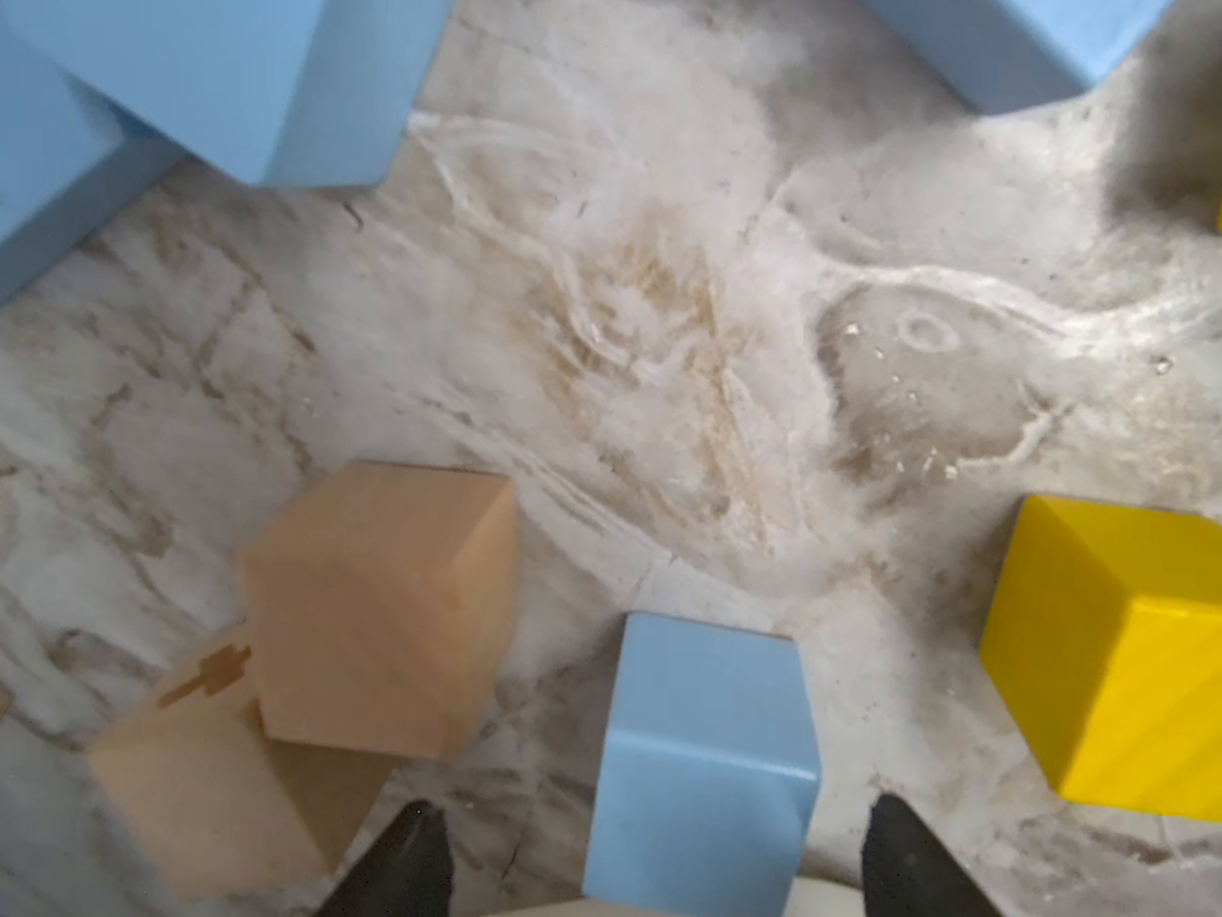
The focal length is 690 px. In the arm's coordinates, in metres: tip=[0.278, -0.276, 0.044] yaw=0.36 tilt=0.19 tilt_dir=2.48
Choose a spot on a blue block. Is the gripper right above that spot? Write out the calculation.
Blue block: at (706, 794)
Where the gripper would land: (658, 827)
Error right in the picture ≈ 0.006 m
Error up in the picture ≈ 0.006 m
Picture right, in the arm's axes = (cos(yaw), sin(yaw)) = (cos(0.36), sin(0.36)) = (0.936, 0.352)
Picture up, in the arm's axes = (-sin(yaw), cos(yaw)) = (-0.352, 0.936)
Move = error right × picture right + error up × picture up = 0.006 × (0.936, 0.352) + 0.006 × (-0.352, 0.936) = (0.004, 0.008) m
Target = tip + move = (0.278, -0.276) + (0.004, 0.008) = (0.282, -0.268) m
Distance to move = √(0.004² + 0.008²) = 0.009 m
Lined up (within 0.02 m)? 0.009 < 0.02, so yes
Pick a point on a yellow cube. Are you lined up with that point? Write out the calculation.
Yellow cube: at (1174, 666)
Where the gripper would land: (658, 827)
Error right in the picture ≈ 0.062 m
Error up in the picture ≈ 0.027 m
Picture right, in the arm's axes = (cos(yaw), sin(yaw)) = (cos(0.36), sin(0.36)) = (0.936, 0.352)
Picture up, in the arm's axes = (-sin(yaw), cos(yaw)) = (-0.352, 0.936)
Move = error right × picture right + error up × picture up = 0.062 × (0.936, 0.352) + 0.027 × (-0.352, 0.936) = (0.049, 0.047) m
Target = tip + move = (0.278, -0.276) + (0.049, 0.047) = (0.327, -0.229) m
Distance to move = √(0.049² + 0.047²) = 0.068 m
Lined up (within 0.02 m)? 0.068 ≥ 0.02, so no
